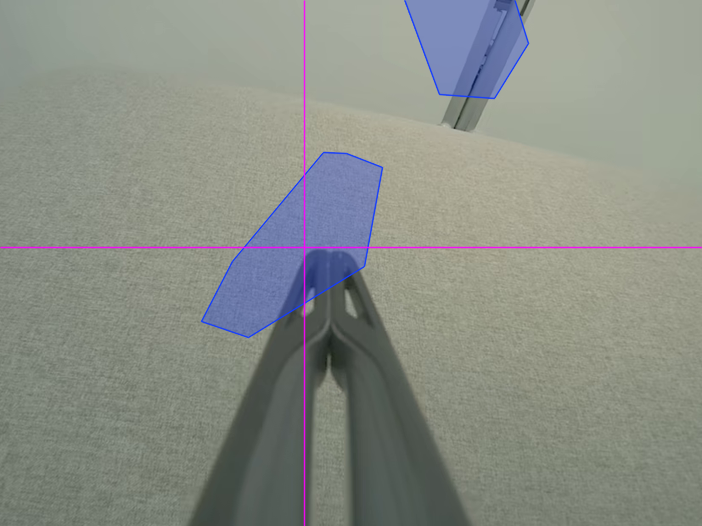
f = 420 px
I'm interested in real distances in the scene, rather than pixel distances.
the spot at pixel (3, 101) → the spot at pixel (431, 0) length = 68.3 cm
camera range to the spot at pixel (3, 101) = 35.6 cm
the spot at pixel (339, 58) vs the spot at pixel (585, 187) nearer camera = the spot at pixel (585, 187)
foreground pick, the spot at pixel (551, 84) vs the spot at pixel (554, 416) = the spot at pixel (554, 416)
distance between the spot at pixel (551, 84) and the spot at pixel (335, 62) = 43.2 cm
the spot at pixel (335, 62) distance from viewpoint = 79.1 cm
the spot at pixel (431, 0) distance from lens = 72.4 cm
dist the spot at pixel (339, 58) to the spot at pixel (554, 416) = 73.9 cm
